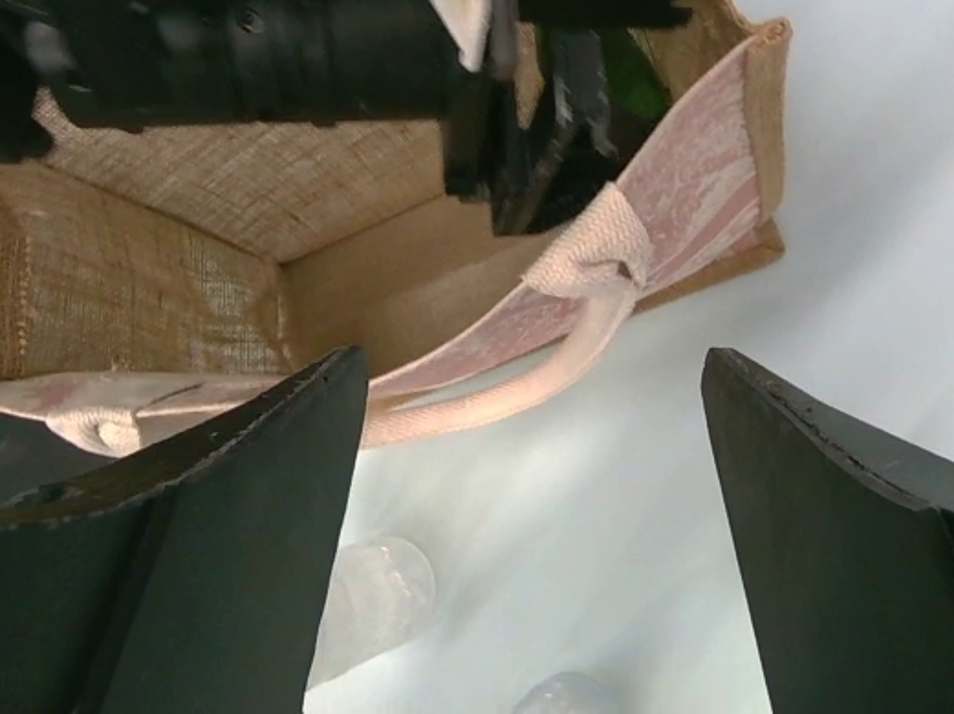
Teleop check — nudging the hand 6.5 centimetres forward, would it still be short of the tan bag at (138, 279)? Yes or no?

Yes

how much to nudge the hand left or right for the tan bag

20.3 centimetres left

